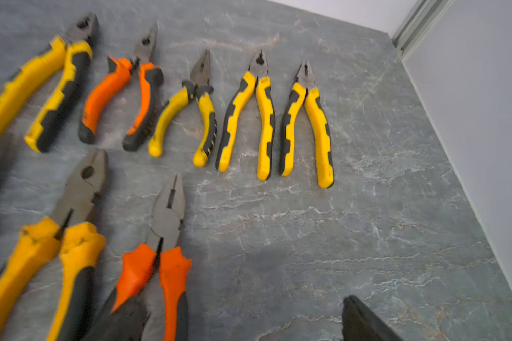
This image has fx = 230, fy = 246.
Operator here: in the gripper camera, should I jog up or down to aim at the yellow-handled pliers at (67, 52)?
up

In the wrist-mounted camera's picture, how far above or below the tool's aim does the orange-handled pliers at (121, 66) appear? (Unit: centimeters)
8.2 centimeters up

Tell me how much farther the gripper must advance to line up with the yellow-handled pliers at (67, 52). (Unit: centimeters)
about 19.9 centimeters

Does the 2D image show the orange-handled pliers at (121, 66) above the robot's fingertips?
yes

